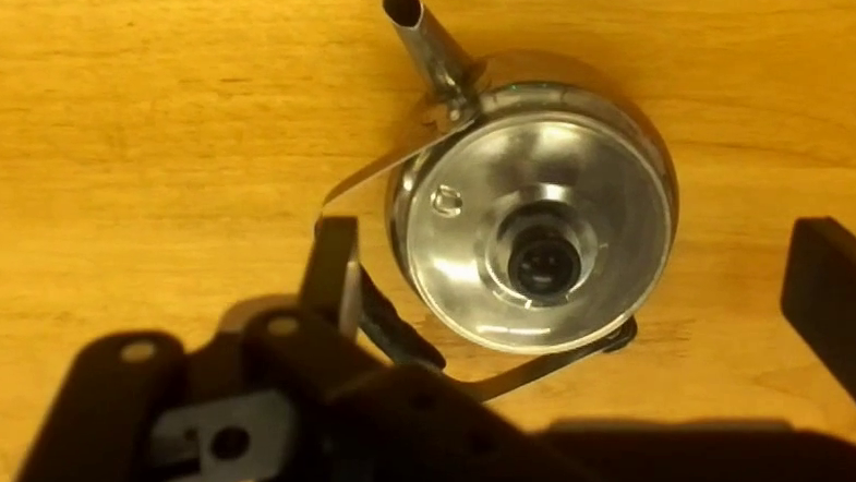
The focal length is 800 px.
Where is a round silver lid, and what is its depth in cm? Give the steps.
Location: (537, 228)
Edges: (411, 194), (663, 266)
Apparent size = sqrt((663 - 411)^2 + (266 - 194)^2) = 262 px
Real size ≈ 9.2 cm
Distance = focal length * real size / apparent size = 800 * 9.2 / 262 = 28.1 cm
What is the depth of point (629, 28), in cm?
33.6
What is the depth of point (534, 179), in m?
0.27
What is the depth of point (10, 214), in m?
0.36
